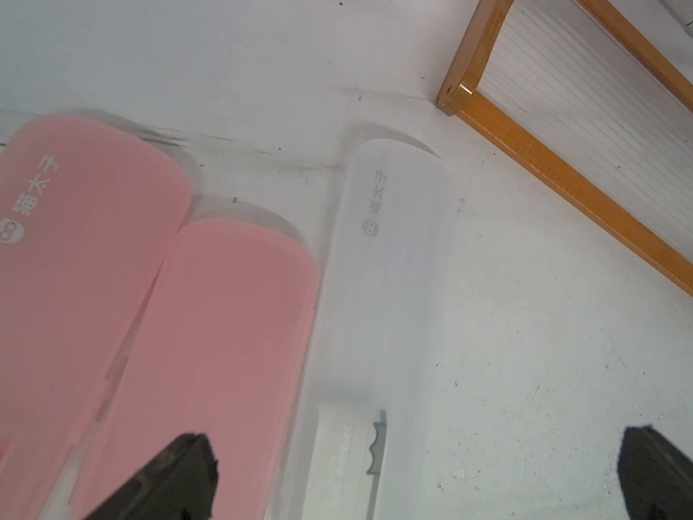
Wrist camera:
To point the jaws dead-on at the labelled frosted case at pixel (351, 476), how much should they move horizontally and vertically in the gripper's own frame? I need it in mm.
The gripper should go 27 mm left and 140 mm down.
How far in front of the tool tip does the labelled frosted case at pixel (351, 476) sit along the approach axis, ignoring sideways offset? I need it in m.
Estimated 0.083 m.
